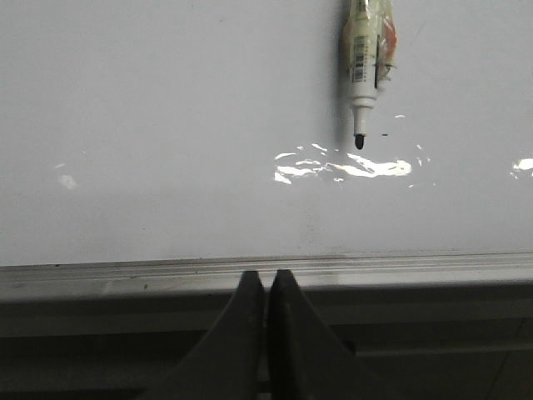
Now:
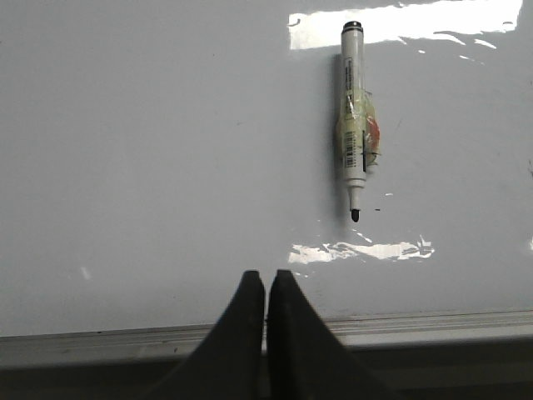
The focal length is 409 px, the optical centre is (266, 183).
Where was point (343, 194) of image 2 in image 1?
[346, 115]
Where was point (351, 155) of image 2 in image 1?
[360, 66]
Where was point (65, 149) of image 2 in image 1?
[1, 44]
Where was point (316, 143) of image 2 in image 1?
[317, 50]
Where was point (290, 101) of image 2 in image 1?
out of view
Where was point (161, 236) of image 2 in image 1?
[127, 157]
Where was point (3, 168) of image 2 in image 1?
out of view
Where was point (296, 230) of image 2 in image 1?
[287, 156]
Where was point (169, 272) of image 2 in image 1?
[137, 200]
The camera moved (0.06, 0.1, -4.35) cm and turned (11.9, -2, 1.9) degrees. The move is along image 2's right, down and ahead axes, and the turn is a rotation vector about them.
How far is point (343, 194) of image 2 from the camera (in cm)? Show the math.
Same point in image 1: (346, 115)
Lens distortion: small
Corrected for the turn = (346, 115) rotated by (-11.9, 2, -1.9) degrees = (359, 198)
Shift in x = 359 - 343 = 16 px
Pixels from centre = 359 - 266 = 93 px
Depth = (focal length · move right - pixels from centre · move ahead) / shift = (409 · 0.06 - 93 · (-4.35)) / 16 = (24.54 - (-404.55)) / 16 = 429.09 / 16 = 26.8 cm
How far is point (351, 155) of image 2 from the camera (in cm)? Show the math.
Same point in image 1: (360, 66)
Lens distortion: small
Corrected for the turn = (360, 66) rotated by (-11.9, 2, -1.9) degrees = (369, 150)
Shift in x = 369 - 351 = 18 px
Pixels from centre = 369 - 266 = 103 px
Depth = (focal length · move right - pixels from centre · move ahead) / shift = (409 · 0.06 - 103 · (-4.35)) / 18 = (24.54 - (-448.05)) / 18 = 472.59 / 18 = 26.3 cm
